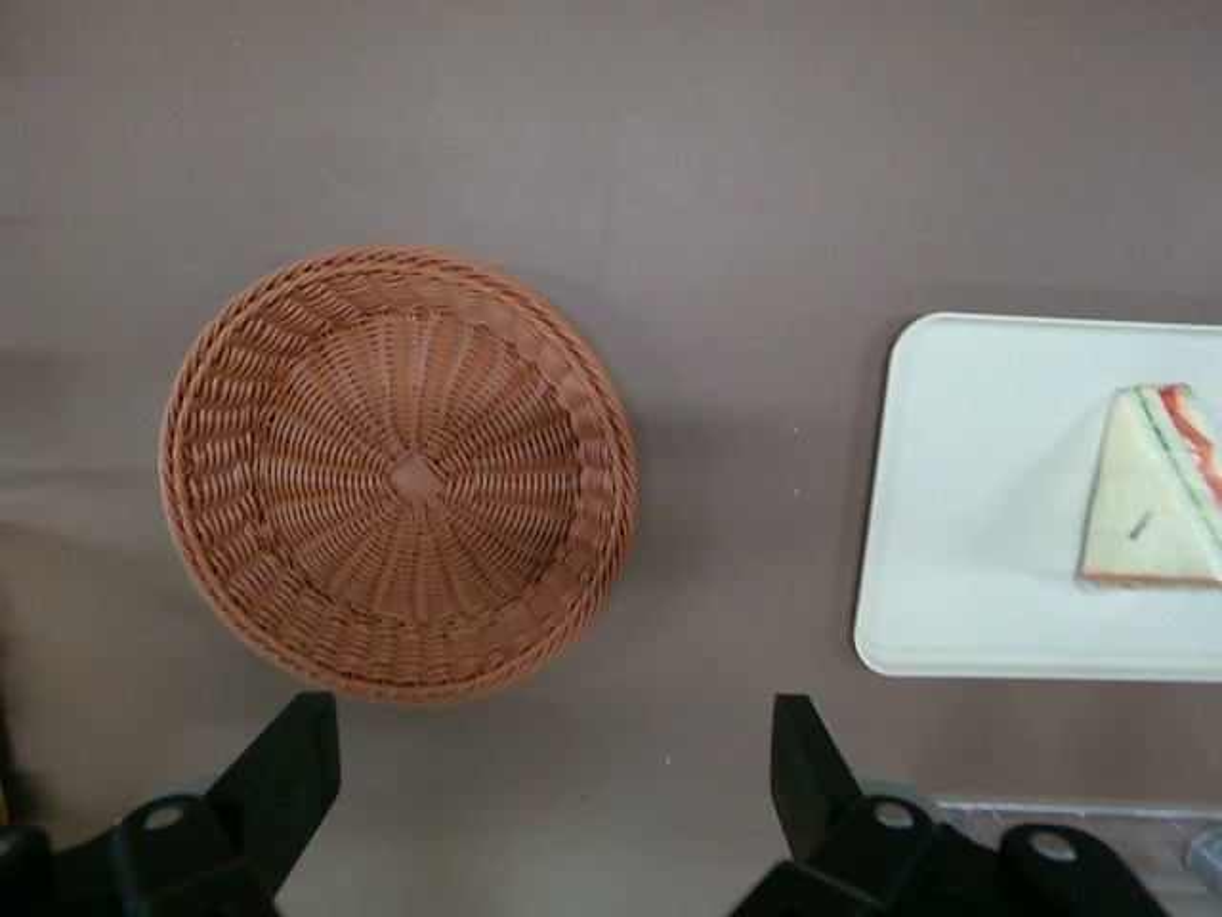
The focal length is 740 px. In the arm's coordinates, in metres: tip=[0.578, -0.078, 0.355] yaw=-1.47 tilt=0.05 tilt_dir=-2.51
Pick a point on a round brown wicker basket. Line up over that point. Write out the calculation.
Round brown wicker basket: at (394, 493)
Where the gripper would land: (582, 443)
Gap right in the image ≈ -0.128 m
Gap up in the image ≈ -0.034 m
Image right, in the arm's axes = (cos(yaw), sin(yaw)) = (cos(-1.47), sin(-1.47)) = (0.101, -0.995)
Image up, in the arm's axes = (-sin(yaw), cos(yaw)) = (0.995, 0.101)
Move = gap right × image right + gap up × image up = -0.128 × (0.101, -0.995) + (-0.034) × (0.995, 0.101) = (-0.047, 0.124) m
New position = tip + move = (0.578, -0.078) + (-0.047, 0.124) = (0.531, 0.046) m
Length of the move = √((-0.047)² + 0.124²) = 0.133 m
Lined up to begin with (within 0.02 m)? 0.133 ≥ 0.02, so no
